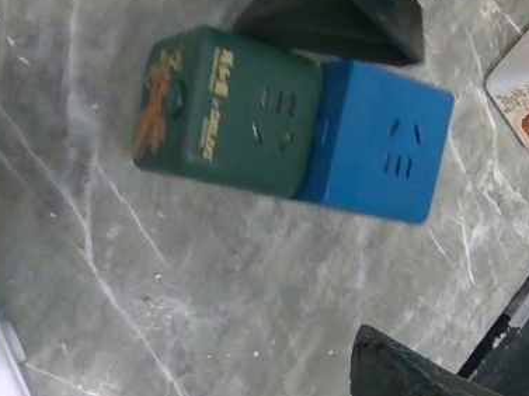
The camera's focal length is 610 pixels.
[request] Could a parallel gripper set to 3.5 cm close around the dark green plastic cube socket? (Y/N)
[reply] N
